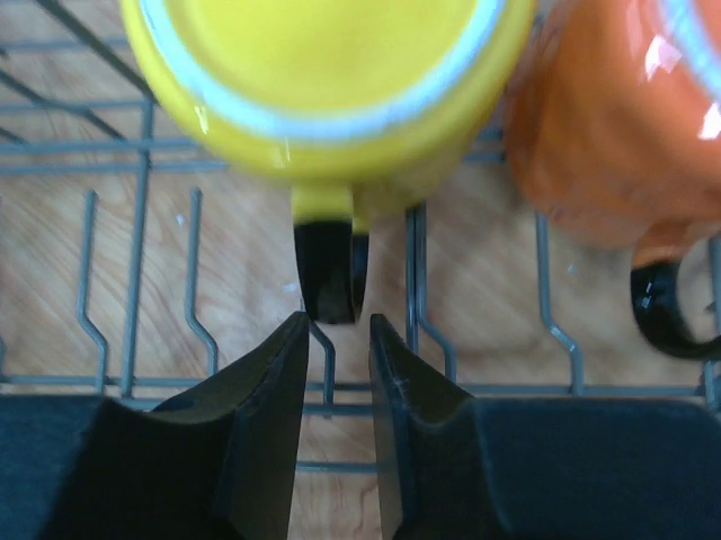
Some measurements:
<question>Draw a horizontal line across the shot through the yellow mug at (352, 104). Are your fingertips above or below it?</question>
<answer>The fingertips appear below the yellow mug at (352, 104) in the shot.</answer>
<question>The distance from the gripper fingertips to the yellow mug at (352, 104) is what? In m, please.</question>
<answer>Looks like 0.087 m.</answer>
